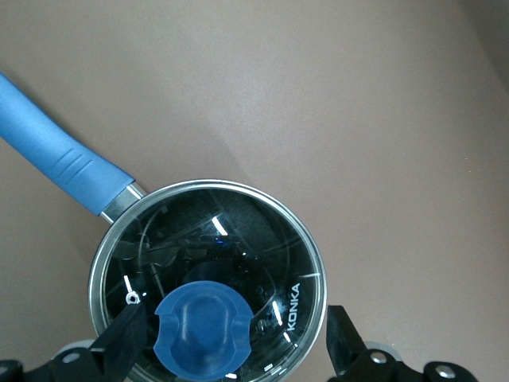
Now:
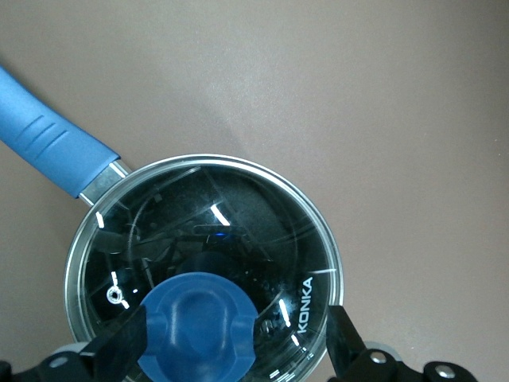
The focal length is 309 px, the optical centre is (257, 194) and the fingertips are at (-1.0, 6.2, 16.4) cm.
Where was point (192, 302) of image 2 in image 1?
[199, 305]
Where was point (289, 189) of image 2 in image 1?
[281, 209]
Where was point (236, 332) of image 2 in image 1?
[235, 329]
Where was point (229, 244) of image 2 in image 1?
[228, 251]
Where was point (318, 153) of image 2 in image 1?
[308, 170]
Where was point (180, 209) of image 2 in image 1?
[186, 221]
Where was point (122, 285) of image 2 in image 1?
[139, 290]
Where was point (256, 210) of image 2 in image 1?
[252, 222]
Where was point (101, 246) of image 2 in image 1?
[116, 253]
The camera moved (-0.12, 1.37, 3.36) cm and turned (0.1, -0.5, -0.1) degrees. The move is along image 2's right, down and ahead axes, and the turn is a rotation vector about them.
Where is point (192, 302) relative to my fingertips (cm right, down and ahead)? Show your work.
In image 1: (199, 305)
Lens distortion: small
Without the rotation = (199, 305) rotated by (-0.1, 0.5, 0.1) degrees = (202, 305)
Disparity in x = 202 − 192 = 10 px
Pixels from centre = 202 − 257 = -55 px
Depth = (focal length × move right − pixels from centre × move ahead) ÷ disparity = (309 × (-0.12) − (-55) × 3.36) ÷ 10 = (-37.08 − (-184.8)) ÷ 10 = 147.72 ÷ 10 = 14.8 cm
Right of the camera = (x − centre x) × depth ÷ focal length = (192 − 257) × 14.8 ÷ 309 = -3.1 cm
Down from the camera = (y − centre y) × depth ÷ focal length = (302 − 194) × 14.8 ÷ 309 = 5.2 cm
Offset = (right, down, depth) − fingertips = (-3.1, 5.2, 14.8) − (-1.0, 6.2, 16.4) = (-2.1, -1.0, -1.6) cm
Between the fingers? maybe
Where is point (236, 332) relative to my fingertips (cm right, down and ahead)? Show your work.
In image 1: (235, 329)
Lens distortion: small
Without the rotation = (235, 329) rotated by (-0.1, 0.5, 0.1) degrees = (237, 330)
Disparity in y = 330 − 332 = -2 px, too small to triangulate
Depth ≈ 14.9 cm
Right of the camera = (x − centre x) × depth ÷ focal length = (236 − 257) × 14.9 ÷ 309 = -1.0 cm
Down from the camera = (y − centre y) × depth ÷ focal length = (332 − 194) × 14.9 ÷ 309 = 6.7 cm
Offset = (right, down, depth) − fingertips = (-1.0, 6.7, 14.9) − (-1.0, 6.2, 16.4) = (0.0, 0.5, -1.5) cm
Between the fingers? yes
